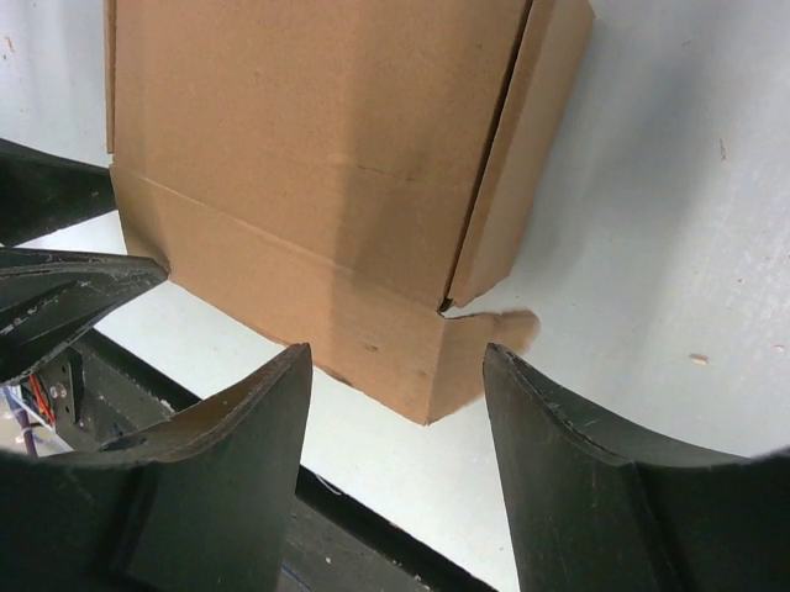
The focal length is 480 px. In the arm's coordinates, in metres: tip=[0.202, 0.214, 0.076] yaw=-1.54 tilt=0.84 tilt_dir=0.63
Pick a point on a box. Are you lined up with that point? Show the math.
Box: at (327, 163)
Spot straight below the gripper: (416, 343)
Gap right in the picture ≈ -0.030 m
Gap up in the picture ≈ 0.058 m
Picture right, in the arm's axes = (cos(yaw), sin(yaw)) = (cos(-1.54), sin(-1.54)) = (0.031, -1.000)
Picture up, in the arm's axes = (-sin(yaw), cos(yaw)) = (1.000, 0.031)
Move = gap right × picture right + gap up × picture up = -0.030 × (0.031, -1.000) + 0.058 × (1.000, 0.031) = (0.057, 0.032) m
Goal = tip + move = (0.202, 0.214) + (0.057, 0.032) = (0.259, 0.246) m
Distance to move = √(0.057² + 0.032²) = 0.065 m
Lined up (within 0.02 m)? 0.065 ≥ 0.02, so no
